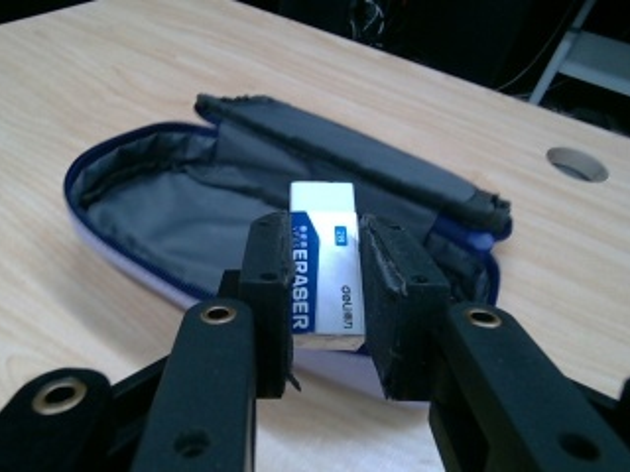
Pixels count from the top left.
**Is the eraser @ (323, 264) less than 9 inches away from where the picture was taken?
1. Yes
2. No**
1

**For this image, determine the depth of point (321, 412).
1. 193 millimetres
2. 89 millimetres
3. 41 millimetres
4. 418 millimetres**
1

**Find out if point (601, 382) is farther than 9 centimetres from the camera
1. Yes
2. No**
1

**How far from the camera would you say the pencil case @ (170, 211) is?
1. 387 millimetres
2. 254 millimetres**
2

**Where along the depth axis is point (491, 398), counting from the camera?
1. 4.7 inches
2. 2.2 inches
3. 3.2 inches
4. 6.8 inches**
2

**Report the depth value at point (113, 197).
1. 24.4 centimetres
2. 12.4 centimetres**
1

